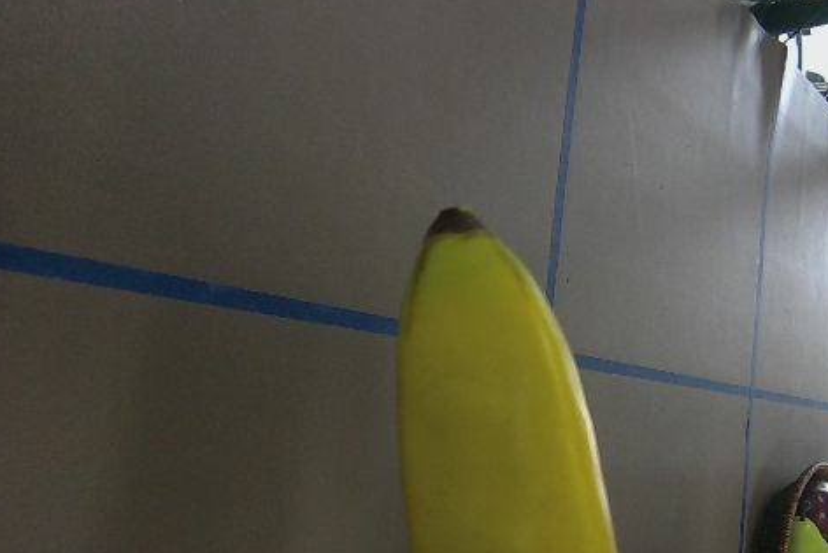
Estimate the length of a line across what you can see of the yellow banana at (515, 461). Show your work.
Real span ≈ 3.4 cm
Edges: (401, 471), (597, 454)
Span in the image = √((597 − 401)² + (471 − 454)²) = 197 px
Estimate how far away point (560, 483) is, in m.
0.132
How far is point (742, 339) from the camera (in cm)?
87.0
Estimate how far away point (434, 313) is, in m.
0.145
